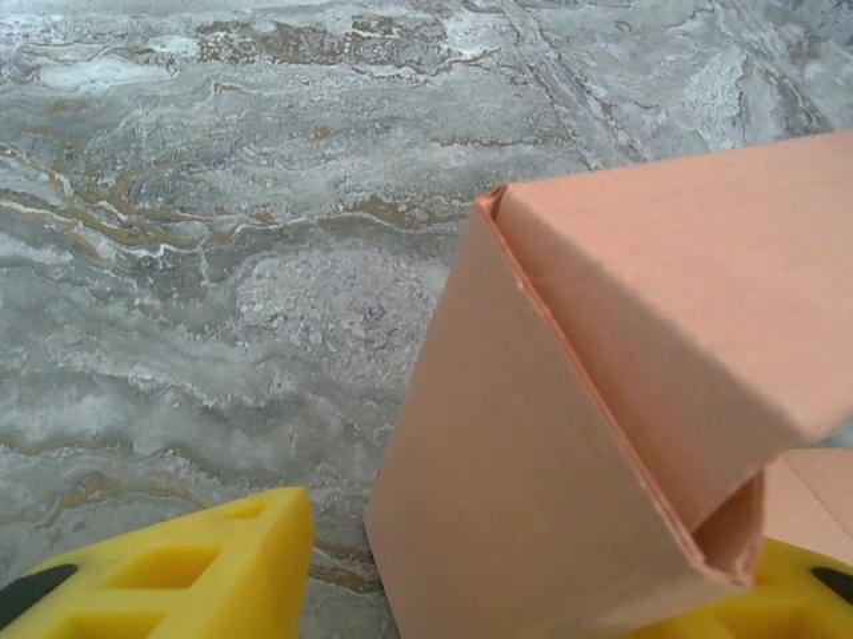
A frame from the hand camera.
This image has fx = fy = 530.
(1) Which one, up or down in the camera frame, makes the tool point straight at the paper box located at (641,332)?
Solution: up
(2) So is the paper box located at (641,332) left of the fingers, or right of them?
Solution: right
(3) If I'm looking through this camera, how far away is the paper box located at (641,332) in centimetres?
Solution: about 5 cm
